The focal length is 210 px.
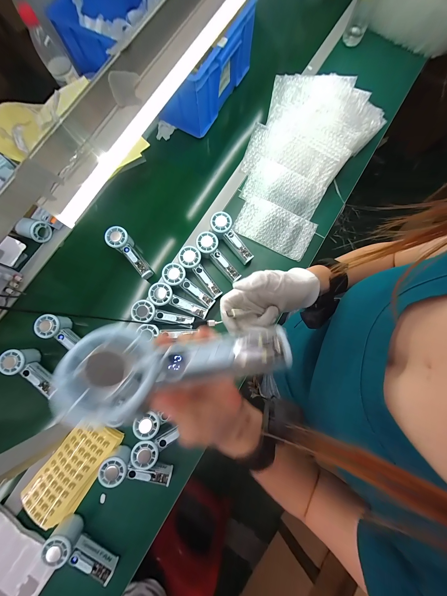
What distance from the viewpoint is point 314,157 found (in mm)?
560

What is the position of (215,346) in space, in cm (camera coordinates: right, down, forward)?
(-0.6, 3.6, 15.4)

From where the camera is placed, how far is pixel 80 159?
0.213 metres

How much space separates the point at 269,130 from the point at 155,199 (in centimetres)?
41.9

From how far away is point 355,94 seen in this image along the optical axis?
0.557m

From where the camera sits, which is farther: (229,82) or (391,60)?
(391,60)

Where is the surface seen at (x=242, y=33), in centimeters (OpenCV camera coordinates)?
(5.2, -74.8, 58.9)

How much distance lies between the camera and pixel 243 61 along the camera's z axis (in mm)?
651

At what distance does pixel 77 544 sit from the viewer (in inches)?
17.53

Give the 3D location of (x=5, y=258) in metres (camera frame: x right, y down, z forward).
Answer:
(-0.566, -0.103, 0.541)

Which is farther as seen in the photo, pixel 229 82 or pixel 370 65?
pixel 370 65

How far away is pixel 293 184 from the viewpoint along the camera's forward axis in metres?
0.593

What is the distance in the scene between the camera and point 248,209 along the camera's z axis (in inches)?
23.91

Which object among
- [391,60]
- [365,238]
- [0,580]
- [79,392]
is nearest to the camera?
[79,392]

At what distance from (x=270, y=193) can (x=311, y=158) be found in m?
0.131

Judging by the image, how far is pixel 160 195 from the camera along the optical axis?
740mm

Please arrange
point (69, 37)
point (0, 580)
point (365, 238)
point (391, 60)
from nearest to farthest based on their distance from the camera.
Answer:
1. point (0, 580)
2. point (69, 37)
3. point (391, 60)
4. point (365, 238)

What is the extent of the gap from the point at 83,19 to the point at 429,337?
1.105m

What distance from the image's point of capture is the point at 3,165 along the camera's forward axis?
1.886 ft

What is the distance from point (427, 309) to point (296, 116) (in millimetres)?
621

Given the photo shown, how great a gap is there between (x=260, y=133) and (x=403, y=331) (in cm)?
62.3

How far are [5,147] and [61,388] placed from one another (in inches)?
32.74

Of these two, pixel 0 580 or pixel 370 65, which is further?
pixel 370 65
